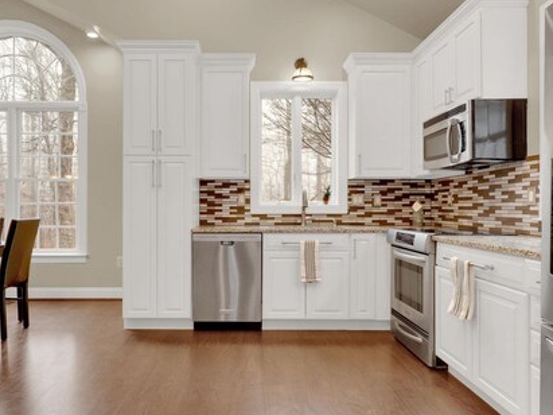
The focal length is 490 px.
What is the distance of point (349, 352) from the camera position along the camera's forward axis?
3739 mm

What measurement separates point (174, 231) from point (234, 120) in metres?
1.17

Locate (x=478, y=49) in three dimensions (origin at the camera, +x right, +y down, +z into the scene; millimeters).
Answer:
(1299, -1024, 3265)

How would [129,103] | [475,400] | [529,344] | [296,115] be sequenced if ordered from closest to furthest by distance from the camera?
1. [529,344]
2. [475,400]
3. [129,103]
4. [296,115]

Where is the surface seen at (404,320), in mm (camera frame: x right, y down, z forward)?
(990, 878, 3918)

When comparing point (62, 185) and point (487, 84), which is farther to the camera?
point (62, 185)

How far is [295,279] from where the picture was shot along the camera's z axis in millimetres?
4285

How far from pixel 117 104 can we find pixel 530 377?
4764 mm

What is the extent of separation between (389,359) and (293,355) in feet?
2.25

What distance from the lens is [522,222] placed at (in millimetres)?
3311

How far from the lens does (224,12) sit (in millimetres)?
4993

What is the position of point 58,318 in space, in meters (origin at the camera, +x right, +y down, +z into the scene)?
(-2.11, 1.07, 4.61)

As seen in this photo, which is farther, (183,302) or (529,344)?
(183,302)

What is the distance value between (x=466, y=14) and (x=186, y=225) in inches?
105

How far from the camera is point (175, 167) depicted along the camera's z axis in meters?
4.21

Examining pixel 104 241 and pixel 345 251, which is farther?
pixel 104 241

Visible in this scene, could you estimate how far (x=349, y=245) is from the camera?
4.30 meters

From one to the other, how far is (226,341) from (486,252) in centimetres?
214

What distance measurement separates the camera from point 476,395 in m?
2.94

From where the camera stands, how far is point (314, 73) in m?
4.98

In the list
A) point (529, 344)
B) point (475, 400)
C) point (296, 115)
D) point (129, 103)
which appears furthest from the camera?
point (296, 115)

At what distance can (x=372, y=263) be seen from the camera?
170 inches

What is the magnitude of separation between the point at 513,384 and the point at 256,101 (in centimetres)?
343
